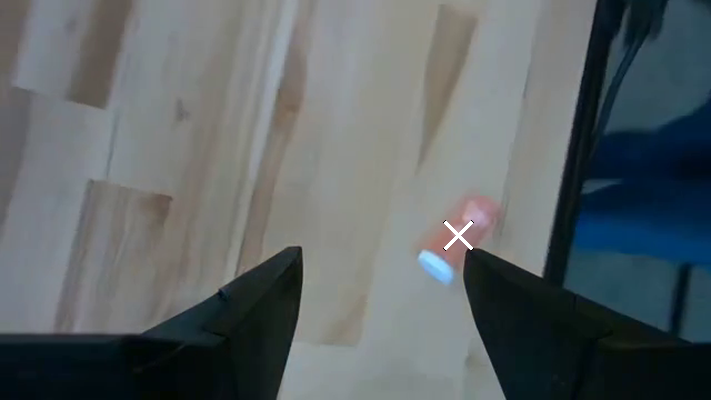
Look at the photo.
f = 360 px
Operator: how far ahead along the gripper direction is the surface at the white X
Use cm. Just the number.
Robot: 15
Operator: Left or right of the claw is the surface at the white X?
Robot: right
